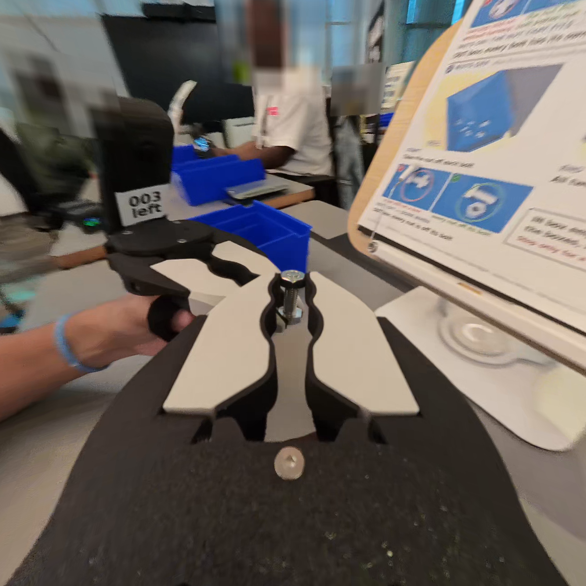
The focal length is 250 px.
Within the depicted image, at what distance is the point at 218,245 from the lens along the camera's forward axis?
0.629 feet

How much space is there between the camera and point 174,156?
1.349 m

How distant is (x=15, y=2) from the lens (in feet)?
9.298

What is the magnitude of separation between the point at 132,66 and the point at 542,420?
412.0 centimetres

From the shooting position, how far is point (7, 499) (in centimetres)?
22.4

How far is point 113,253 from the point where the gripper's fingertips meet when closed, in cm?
12.2

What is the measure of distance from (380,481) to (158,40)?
163.14 inches

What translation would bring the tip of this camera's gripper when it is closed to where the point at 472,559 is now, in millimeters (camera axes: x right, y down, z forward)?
(28, 51, -105)

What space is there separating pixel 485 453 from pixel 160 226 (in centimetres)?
22.8

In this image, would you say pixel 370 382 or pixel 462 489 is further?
pixel 370 382

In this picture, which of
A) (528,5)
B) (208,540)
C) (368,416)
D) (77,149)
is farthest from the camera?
(77,149)

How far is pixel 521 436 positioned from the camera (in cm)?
22.6

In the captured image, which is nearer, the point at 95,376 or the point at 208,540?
the point at 208,540

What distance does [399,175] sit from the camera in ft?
0.877

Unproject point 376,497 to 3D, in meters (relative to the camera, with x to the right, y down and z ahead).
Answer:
(0.015, 0.037, 0.045)

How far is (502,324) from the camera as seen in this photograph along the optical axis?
17.5cm

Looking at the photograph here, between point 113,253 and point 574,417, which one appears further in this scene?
point 574,417

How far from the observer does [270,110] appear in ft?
3.704

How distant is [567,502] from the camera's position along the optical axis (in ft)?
0.627

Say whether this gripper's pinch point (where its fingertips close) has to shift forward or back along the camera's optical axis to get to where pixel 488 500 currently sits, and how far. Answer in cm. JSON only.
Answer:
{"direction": "back", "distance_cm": 9.6}

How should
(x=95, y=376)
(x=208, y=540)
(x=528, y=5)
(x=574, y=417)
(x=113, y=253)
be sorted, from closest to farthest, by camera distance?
(x=208, y=540), (x=113, y=253), (x=528, y=5), (x=574, y=417), (x=95, y=376)

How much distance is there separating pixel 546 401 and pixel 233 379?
13.25 inches

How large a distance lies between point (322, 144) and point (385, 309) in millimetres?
1118

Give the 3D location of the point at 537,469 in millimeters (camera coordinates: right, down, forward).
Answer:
(208, 150, 209)

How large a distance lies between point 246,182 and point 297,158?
486 millimetres

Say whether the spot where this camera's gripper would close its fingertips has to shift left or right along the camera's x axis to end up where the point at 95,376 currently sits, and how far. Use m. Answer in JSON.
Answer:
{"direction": "left", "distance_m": 0.260}

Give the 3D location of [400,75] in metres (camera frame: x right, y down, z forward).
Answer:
(1.211, -2.437, 2.759)
